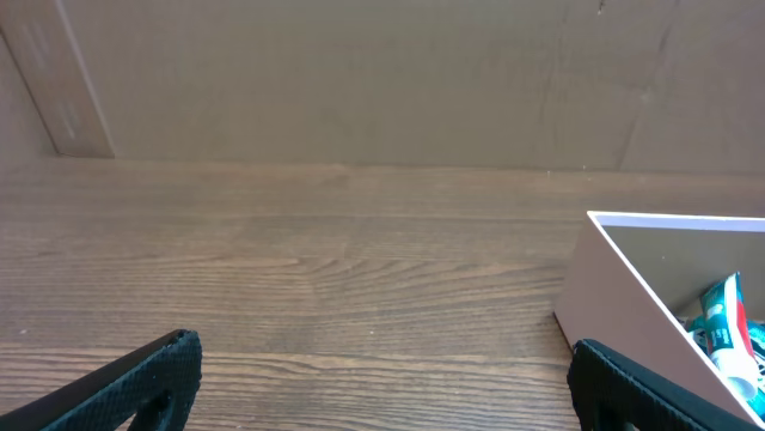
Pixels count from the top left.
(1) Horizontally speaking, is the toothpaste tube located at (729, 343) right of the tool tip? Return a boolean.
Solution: True
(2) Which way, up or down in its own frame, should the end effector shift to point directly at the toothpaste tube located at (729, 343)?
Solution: Down.
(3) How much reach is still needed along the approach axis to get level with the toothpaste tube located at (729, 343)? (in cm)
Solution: 10.0 centimeters.
